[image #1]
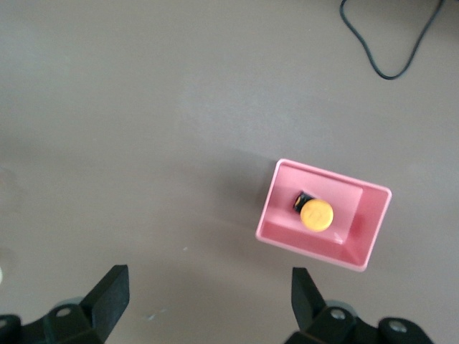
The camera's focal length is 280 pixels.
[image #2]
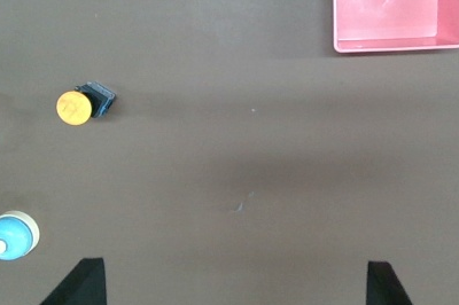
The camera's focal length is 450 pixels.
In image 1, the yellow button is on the right.
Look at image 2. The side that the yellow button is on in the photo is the left.
